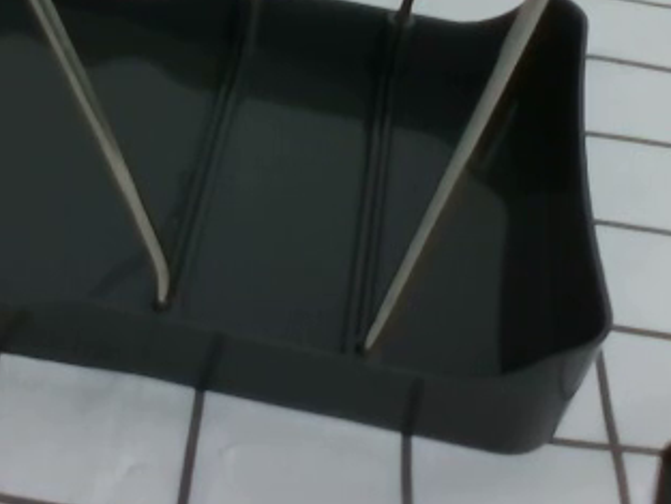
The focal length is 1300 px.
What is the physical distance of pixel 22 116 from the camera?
384 mm

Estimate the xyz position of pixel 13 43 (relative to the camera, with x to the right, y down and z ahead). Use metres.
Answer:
(-0.102, -0.066, 0.406)

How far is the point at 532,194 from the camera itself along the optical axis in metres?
0.400

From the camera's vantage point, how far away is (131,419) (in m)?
0.318

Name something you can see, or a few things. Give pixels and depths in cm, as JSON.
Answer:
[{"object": "dark grey wavy-edged rack", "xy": [196, 181], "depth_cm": 38.0}]

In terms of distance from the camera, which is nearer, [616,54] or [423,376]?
[423,376]

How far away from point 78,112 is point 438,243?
0.116 m

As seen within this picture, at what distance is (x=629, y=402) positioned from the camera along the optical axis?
1.170ft

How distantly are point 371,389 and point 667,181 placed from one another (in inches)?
6.12

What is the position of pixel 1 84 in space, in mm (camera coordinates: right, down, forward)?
(-103, -51, 391)

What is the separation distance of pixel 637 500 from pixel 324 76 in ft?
0.550

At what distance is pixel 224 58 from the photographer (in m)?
0.421

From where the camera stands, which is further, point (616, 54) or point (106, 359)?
point (616, 54)

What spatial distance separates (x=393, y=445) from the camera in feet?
1.081

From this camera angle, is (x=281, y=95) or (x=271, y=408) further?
(x=281, y=95)

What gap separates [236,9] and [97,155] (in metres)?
0.078

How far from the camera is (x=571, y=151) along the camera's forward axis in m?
0.397

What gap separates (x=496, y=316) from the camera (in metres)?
0.366
